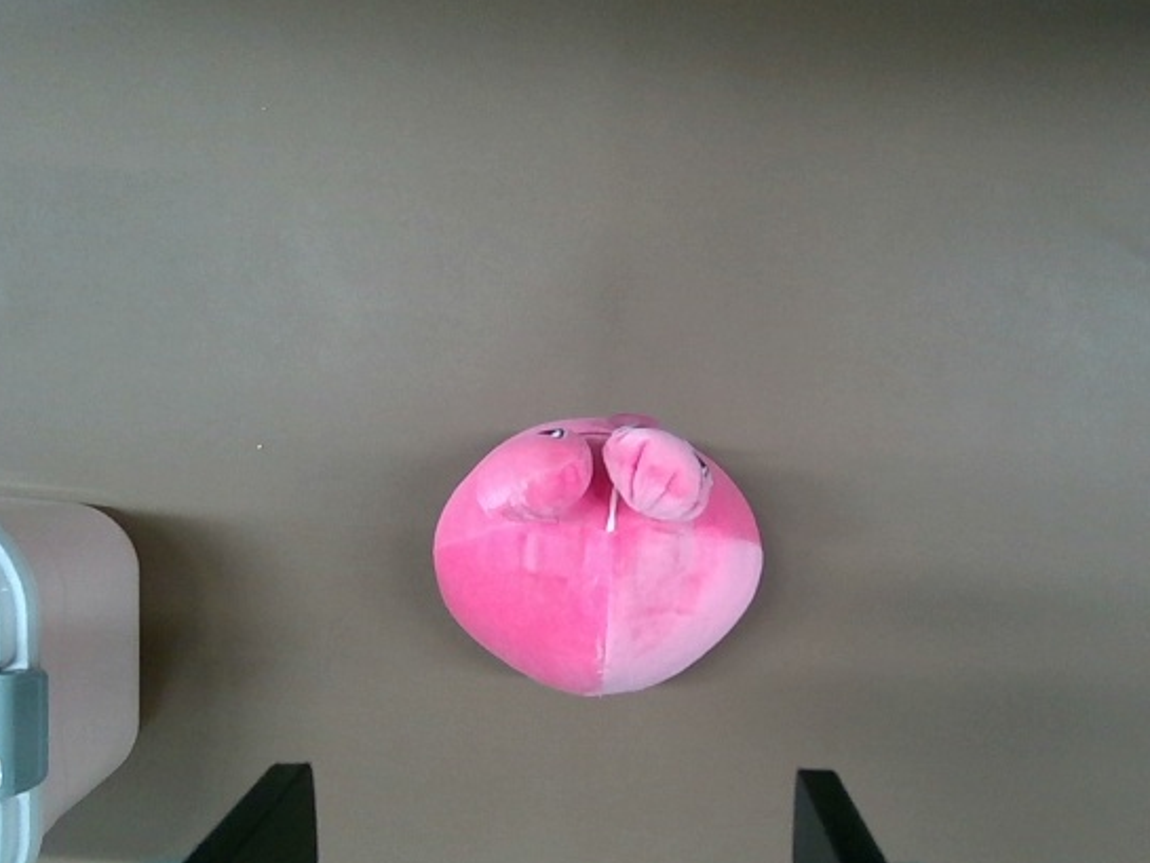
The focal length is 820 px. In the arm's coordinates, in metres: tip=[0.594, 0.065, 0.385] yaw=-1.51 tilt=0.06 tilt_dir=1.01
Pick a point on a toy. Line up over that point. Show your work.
Toy: pixel (600, 547)
Spot straight below the gripper: (616, 572)
Error right in the picture ≈ -0.007 m
Error up in the picture ≈ 0.012 m
Picture right, in the arm's axes = (cos(yaw), sin(yaw)) = (cos(-1.51), sin(-1.51)) = (0.061, -0.998)
Picture up, in the arm's axes = (-sin(yaw), cos(yaw)) = (0.998, 0.061)
Move = error right × picture right + error up × picture up = -0.007 × (0.061, -0.998) + 0.012 × (0.998, 0.061) = (0.012, 0.008) m
New position = tip + move = (0.594, 0.065) + (0.012, 0.008) = (0.606, 0.073) m
Distance to move = √(0.012² + 0.008²) = 0.014 m
Already lined up (within 0.02 m)? 0.014 < 0.02, so yes
